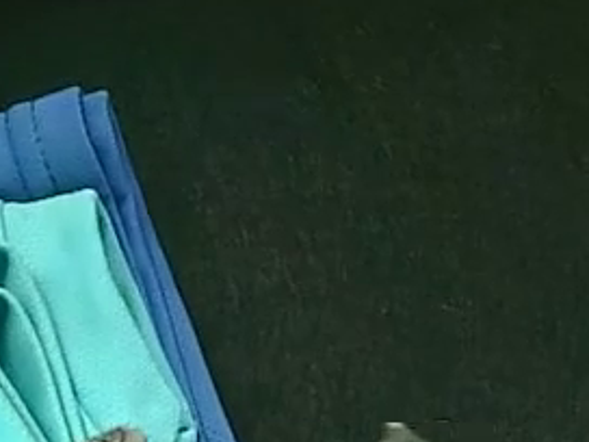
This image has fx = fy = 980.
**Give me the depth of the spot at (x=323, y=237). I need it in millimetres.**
It's 251mm away.

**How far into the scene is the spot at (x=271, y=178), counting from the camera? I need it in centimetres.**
Depth: 25.4cm.

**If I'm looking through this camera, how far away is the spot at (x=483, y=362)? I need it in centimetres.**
It's about 24.9cm away.

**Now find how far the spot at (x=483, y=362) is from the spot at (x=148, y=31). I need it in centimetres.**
Somewhere around 12.1cm.

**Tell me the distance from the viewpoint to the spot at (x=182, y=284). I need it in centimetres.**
23.8cm from the camera.

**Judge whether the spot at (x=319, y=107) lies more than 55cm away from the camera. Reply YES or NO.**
NO

